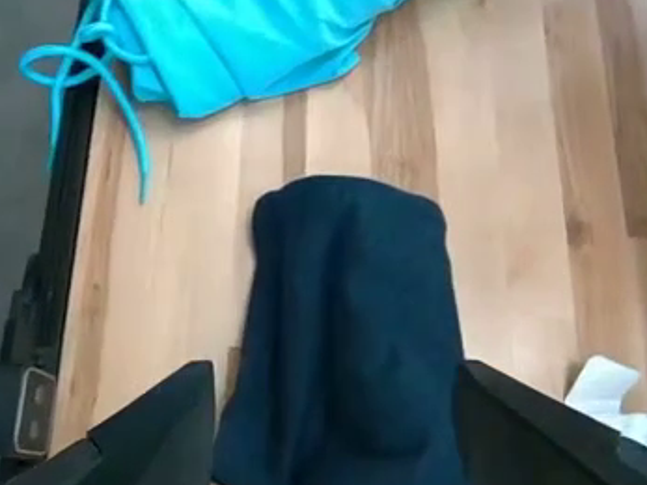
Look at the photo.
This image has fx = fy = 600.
**Which one is closer to the fingertips here, the dark navy garment at (x=349, y=357) or the teal garment at (x=265, y=13)?**
the dark navy garment

